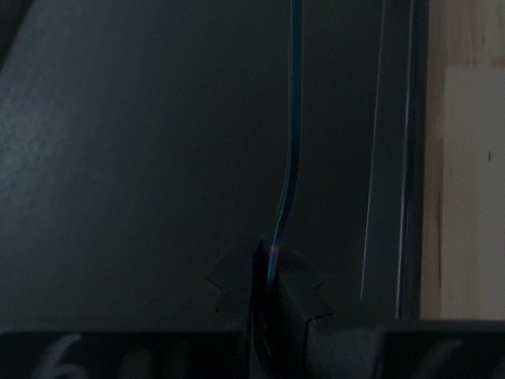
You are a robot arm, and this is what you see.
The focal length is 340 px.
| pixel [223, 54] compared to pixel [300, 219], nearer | pixel [300, 219] |
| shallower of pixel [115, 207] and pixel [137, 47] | pixel [115, 207] |
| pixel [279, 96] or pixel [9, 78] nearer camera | pixel [279, 96] |
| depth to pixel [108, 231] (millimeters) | 214 |
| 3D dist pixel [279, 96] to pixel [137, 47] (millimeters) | 124 |
